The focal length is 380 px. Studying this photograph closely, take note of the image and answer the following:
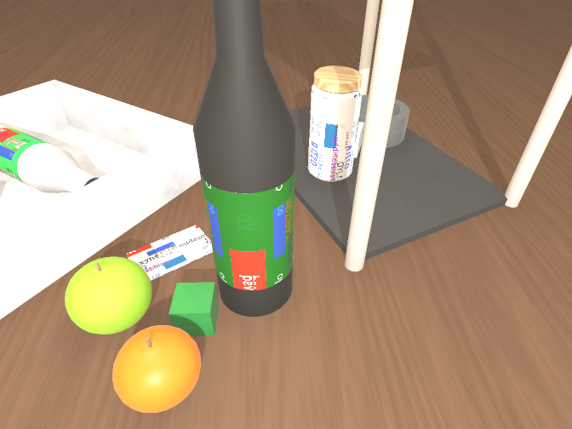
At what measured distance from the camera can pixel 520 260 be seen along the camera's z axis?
0.44 metres

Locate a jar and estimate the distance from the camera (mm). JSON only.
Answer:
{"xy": [334, 122], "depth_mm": 480}

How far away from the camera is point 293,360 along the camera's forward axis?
0.34 metres

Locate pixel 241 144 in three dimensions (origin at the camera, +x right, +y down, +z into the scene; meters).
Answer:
(-0.029, -0.048, 0.263)

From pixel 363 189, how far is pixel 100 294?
244 millimetres

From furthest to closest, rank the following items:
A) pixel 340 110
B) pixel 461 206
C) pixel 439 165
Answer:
pixel 439 165 > pixel 461 206 > pixel 340 110

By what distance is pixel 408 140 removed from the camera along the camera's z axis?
642 mm

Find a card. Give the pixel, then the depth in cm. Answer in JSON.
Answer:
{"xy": [172, 252], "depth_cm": 45.0}

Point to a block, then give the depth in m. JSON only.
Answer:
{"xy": [195, 308], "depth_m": 0.348}

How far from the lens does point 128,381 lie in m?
0.28

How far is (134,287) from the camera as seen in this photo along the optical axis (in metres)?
0.35

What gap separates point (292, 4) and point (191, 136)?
122.8cm

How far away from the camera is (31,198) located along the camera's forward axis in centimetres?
52.4

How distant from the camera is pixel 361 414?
0.31 meters

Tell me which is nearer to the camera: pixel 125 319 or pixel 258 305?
pixel 125 319

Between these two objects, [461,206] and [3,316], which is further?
[461,206]

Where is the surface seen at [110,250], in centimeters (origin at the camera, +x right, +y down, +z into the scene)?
(-19.7, 4.1, 45.4)

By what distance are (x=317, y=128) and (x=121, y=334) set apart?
320 mm

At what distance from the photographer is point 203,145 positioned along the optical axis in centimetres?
27.5

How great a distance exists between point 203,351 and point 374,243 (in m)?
0.22

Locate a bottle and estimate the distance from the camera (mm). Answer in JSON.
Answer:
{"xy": [25, 157], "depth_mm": 498}
